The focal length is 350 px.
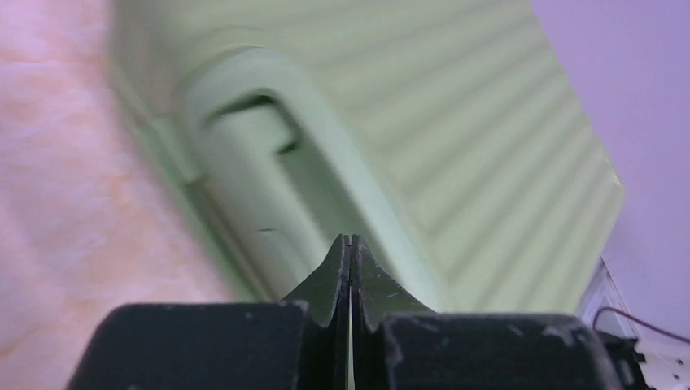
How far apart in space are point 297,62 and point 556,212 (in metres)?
0.261

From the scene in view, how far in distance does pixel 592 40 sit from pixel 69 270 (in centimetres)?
88.2

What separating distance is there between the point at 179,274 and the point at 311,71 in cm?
27.0

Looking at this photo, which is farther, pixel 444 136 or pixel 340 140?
pixel 444 136

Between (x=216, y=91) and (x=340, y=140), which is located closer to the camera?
(x=216, y=91)

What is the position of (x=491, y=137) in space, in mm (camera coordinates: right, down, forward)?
(115, -47, 288)

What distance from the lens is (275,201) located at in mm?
180

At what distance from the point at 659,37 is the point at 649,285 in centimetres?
53.1

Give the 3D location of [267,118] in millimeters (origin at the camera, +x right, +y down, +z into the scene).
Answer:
(-44, -41, 187)

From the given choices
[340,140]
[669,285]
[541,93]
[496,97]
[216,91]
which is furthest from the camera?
[669,285]

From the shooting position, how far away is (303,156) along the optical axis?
19.7cm

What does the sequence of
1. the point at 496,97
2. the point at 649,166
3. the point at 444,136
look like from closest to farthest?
the point at 444,136 < the point at 496,97 < the point at 649,166

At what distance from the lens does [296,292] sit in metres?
0.088

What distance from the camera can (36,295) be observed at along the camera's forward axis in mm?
300

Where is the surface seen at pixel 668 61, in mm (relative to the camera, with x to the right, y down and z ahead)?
(554, -233, 607)

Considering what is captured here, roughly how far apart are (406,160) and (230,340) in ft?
0.657

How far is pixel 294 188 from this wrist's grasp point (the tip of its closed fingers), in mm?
57

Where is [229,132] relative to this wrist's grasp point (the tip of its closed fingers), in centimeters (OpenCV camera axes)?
(-6.1, -5.1, 2.7)

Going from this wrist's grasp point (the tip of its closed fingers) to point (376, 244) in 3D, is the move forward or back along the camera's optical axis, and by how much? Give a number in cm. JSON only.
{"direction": "forward", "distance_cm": 5.2}

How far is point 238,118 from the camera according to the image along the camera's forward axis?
0.178m

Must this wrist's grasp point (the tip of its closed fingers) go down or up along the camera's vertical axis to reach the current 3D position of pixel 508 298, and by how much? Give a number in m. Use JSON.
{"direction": "down", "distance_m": 0.056}

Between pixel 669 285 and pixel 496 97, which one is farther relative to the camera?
pixel 669 285

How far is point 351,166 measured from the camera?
201 millimetres

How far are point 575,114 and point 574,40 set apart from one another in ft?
1.388

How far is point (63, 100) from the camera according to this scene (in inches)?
13.45

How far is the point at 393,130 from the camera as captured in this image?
0.756 feet

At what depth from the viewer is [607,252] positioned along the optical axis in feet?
2.693
